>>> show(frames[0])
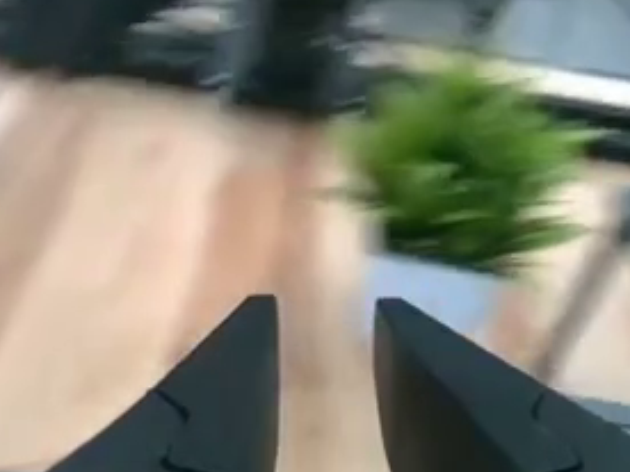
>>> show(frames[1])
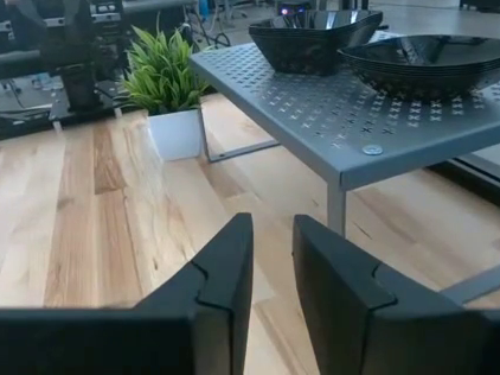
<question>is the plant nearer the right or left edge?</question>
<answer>Left</answer>
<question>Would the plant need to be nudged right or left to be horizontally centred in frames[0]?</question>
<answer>Left</answer>
